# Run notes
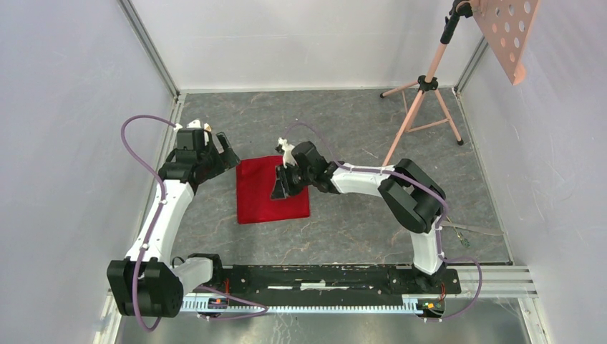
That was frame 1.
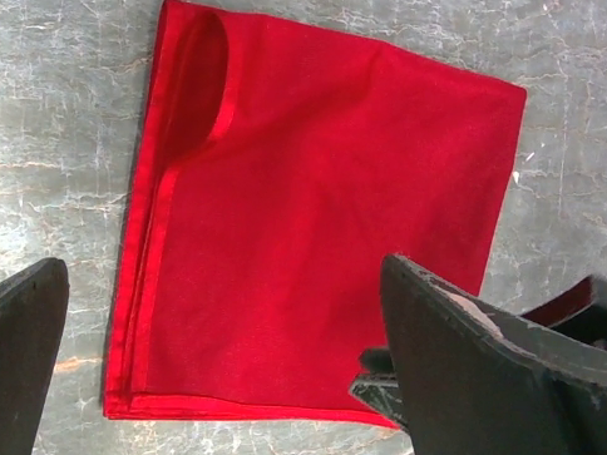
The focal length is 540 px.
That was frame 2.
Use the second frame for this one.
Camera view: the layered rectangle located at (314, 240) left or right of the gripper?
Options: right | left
right
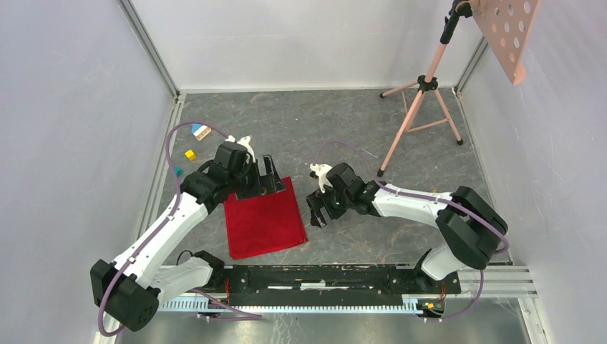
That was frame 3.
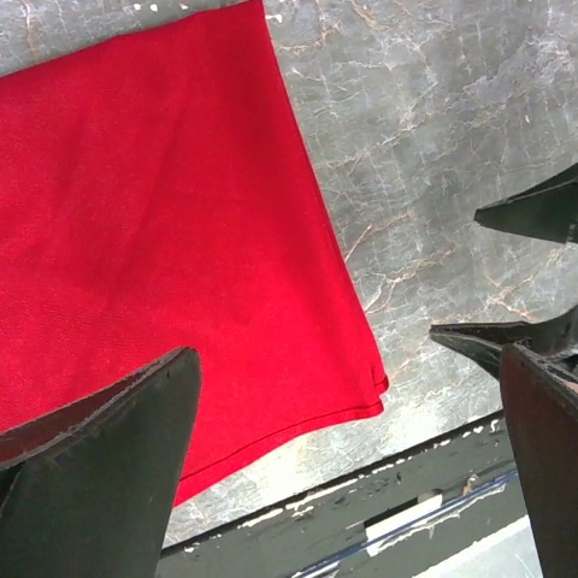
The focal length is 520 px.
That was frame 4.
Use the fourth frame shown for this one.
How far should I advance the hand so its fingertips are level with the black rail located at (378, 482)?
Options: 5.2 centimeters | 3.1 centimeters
5.2 centimeters
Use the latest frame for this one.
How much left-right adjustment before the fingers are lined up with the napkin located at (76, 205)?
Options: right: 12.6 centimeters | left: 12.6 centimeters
left: 12.6 centimeters
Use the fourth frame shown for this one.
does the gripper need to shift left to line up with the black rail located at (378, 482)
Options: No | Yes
No
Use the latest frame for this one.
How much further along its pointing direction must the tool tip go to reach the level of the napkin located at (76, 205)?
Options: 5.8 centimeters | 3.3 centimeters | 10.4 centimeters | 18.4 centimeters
10.4 centimeters
